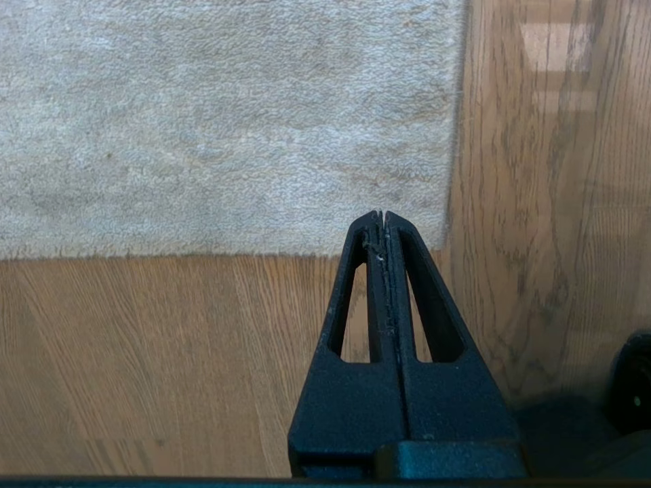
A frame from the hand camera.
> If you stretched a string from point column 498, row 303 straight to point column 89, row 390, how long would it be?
21.6 inches
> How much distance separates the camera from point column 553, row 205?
17.5 inches
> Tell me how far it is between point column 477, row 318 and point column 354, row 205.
8.1 inches
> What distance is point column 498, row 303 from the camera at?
19.5 inches
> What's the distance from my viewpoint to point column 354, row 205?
17.3 inches
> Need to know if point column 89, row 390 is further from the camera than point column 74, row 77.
Yes
